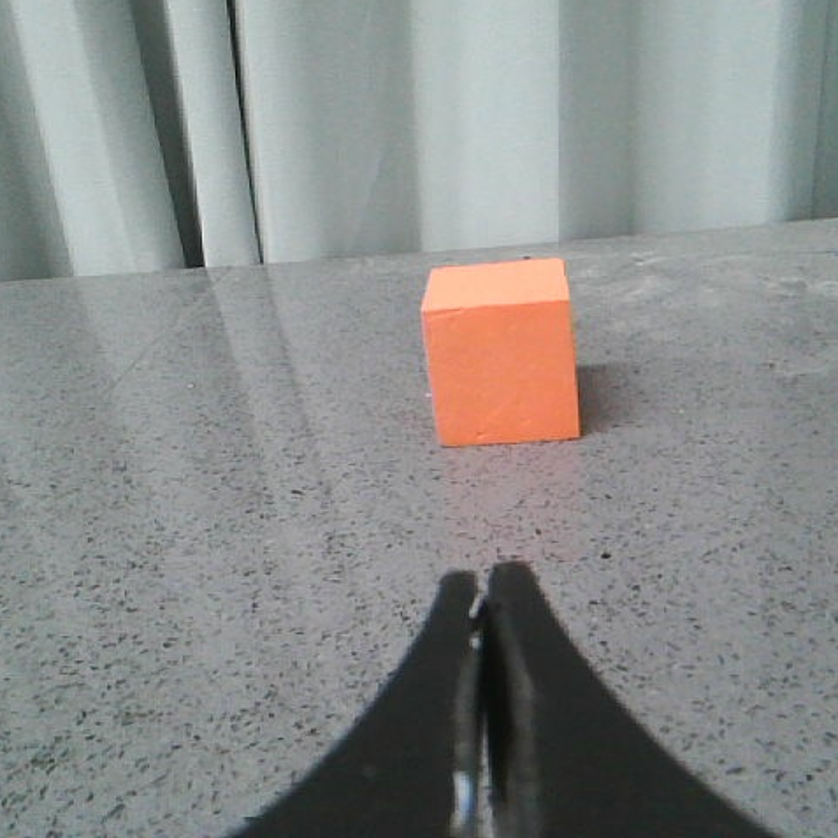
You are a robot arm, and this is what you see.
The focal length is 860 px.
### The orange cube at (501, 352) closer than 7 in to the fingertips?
no

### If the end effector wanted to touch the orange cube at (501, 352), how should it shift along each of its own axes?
right by 0.1 in, then down by 1.3 in, then forward by 9.1 in

